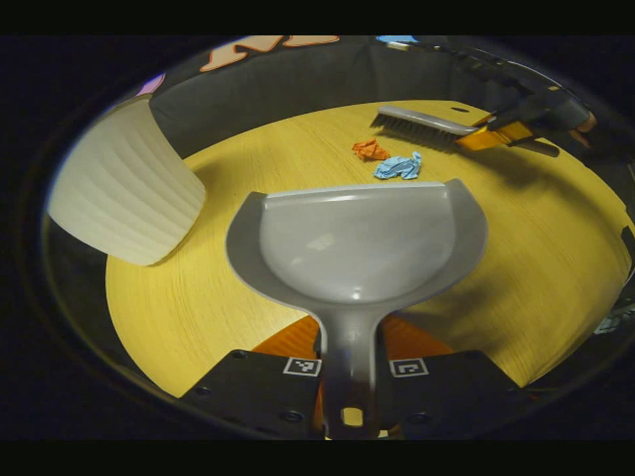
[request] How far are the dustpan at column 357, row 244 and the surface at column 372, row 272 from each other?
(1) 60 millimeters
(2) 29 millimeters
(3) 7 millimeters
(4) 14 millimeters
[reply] (2) 29 millimeters
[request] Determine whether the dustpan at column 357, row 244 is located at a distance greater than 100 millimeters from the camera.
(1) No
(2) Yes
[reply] (2) Yes
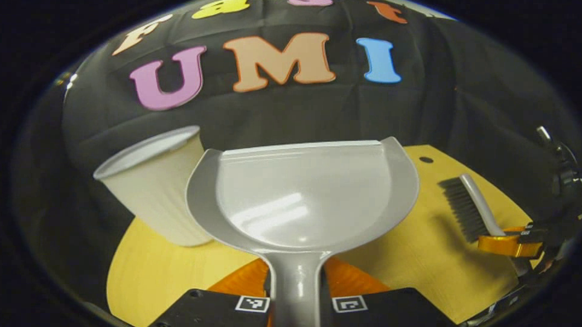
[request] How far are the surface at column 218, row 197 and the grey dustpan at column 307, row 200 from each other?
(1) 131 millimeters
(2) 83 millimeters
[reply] (2) 83 millimeters
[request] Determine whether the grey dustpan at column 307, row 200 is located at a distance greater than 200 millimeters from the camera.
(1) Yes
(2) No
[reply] (2) No
